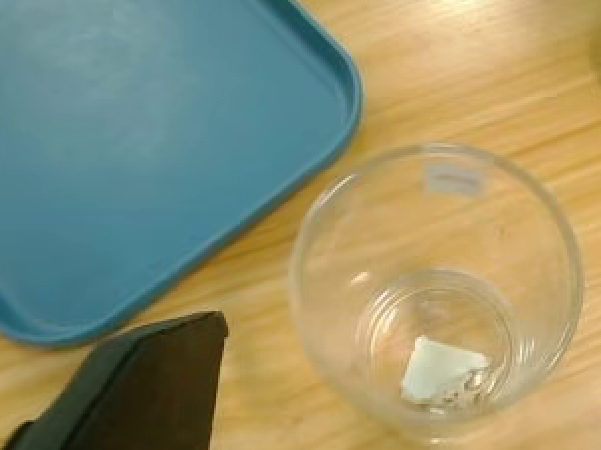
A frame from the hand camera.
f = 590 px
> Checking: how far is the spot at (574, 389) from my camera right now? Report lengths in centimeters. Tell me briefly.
Relative to the camera, the spot at (574, 389) sits at a depth of 19 cm.
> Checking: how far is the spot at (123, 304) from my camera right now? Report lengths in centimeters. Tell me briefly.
Relative to the camera, the spot at (123, 304) sits at a depth of 24 cm.
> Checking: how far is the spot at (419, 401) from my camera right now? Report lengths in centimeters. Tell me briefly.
Relative to the camera, the spot at (419, 401) sits at a depth of 20 cm.
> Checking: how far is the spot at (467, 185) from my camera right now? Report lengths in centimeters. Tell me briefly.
Relative to the camera, the spot at (467, 185) sits at a depth of 16 cm.
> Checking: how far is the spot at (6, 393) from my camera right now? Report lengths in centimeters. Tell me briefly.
Relative to the camera, the spot at (6, 393) sits at a depth of 24 cm.
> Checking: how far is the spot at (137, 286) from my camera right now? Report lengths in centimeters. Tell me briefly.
Relative to the camera, the spot at (137, 286) sits at a depth of 25 cm.
